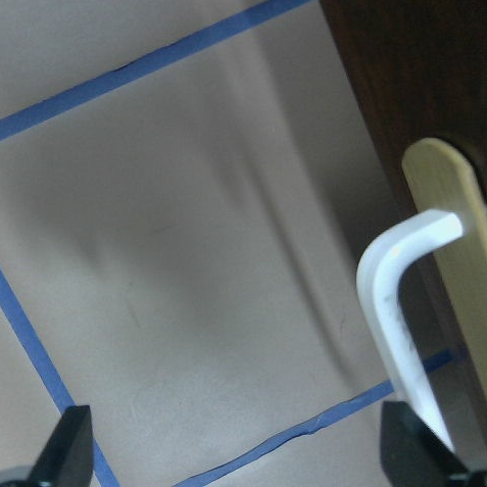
Move the end effector until it points at the white bent handle at pixel (433, 229) — how far in each direction, sideways and vertical?
(A) 2.1 in left and 2.5 in up (B) 2.1 in right and 2.5 in down (C) 2.1 in right and 2.5 in up (D) 2.1 in left and 2.5 in down
=> (C)
